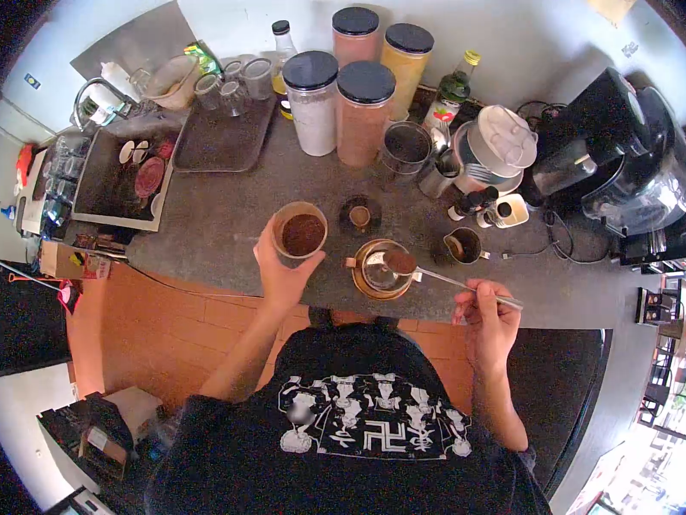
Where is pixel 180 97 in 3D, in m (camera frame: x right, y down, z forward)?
(-0.487, -0.467, 0.557)

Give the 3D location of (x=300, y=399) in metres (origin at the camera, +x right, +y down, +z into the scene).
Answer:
(-0.046, 0.146, 0.241)

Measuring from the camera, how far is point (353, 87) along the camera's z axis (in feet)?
1.12

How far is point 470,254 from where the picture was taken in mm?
521

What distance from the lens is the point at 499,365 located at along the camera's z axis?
10.92 inches

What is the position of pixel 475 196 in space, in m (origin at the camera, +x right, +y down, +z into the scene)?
(0.268, -0.125, 0.478)

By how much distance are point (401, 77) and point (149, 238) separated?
71.0 centimetres

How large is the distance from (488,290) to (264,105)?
0.64 meters

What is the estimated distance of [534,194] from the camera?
55.6cm

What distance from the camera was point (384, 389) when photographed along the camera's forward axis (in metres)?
0.29

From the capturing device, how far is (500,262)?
1.779ft

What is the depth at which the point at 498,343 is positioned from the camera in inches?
10.56

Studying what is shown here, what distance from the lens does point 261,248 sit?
0.43 m

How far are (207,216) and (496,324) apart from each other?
614 mm

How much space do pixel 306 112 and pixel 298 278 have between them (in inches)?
11.27

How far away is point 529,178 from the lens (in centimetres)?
55.1
